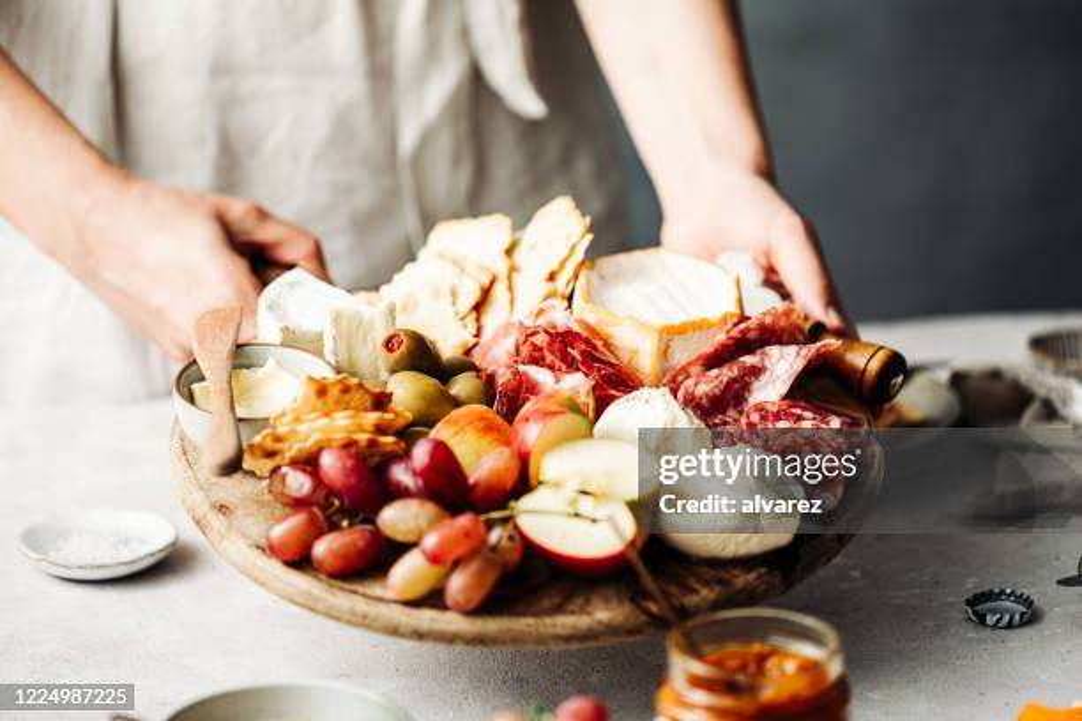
[request] Figure out whether the waffle cracker at pixel x=329, y=425 or the soft cheese slice at pixel x=656, y=306 is nearer the camera.
[reply] the waffle cracker
[request] How far should the jaws open to grab the soft cheese slice at pixel x=656, y=306 (cm)? Round it.
[reply] ~9 centimeters
[request] How far is the cured meat slice at pixel x=748, y=382 from where the picture was taken (cm)? Round it.
[reply] ~108 centimeters
[request] Between the round wooden platter and the small white dish at pixel x=98, y=543, which is at greater depth?
[reply] the small white dish
[request] Determine the length of the waffle cracker at pixel x=329, y=425. Measure in cm. Round it.
[reply] ~8 centimeters
